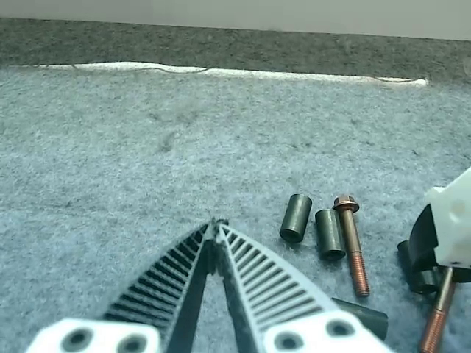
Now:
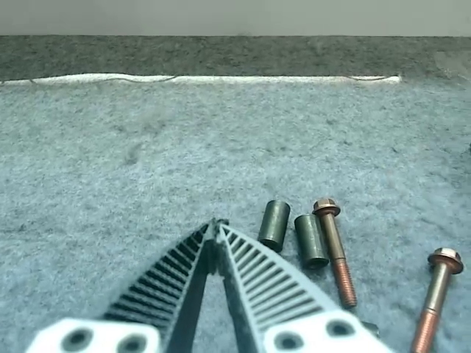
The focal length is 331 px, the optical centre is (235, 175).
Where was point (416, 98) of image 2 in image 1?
[440, 103]
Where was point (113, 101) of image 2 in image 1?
[149, 89]
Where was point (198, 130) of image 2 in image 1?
[228, 122]
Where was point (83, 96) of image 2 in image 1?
[121, 84]
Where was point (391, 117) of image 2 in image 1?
[414, 120]
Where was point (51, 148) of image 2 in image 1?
[93, 132]
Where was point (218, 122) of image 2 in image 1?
[247, 115]
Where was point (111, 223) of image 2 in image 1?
[147, 205]
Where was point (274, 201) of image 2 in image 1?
[297, 195]
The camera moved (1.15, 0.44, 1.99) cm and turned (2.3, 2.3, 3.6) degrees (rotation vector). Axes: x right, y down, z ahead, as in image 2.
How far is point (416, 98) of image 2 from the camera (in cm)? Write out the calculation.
Same point in image 1: (440, 103)
Lens distortion: small
With the camera's turn undone = (440, 103) rotated by (-2.3, -2.3, -3.6) degrees = (416, 106)
Disparity in y = 106 - 98 = 8 px, too small to triangulate
Estimated depth ≈ 35.2 cm
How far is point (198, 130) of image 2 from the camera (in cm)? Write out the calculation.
Same point in image 1: (228, 122)
Lens distortion: small
With the camera's turn undone = (228, 122) rotated by (-2.3, -2.3, -3.6) degrees = (212, 136)
Disparity in x = 212 - 198 = 14 px
Pixels from centre = 212 - 235 = -23 px
Depth = (focal length · move right - pixels from centre · move ahead) / disparity = (331 · 1.15 - (-23) · 1.99) / 14 = (380.65 - (-45.77)) / 14 = 426.42 / 14 = 30.5 cm
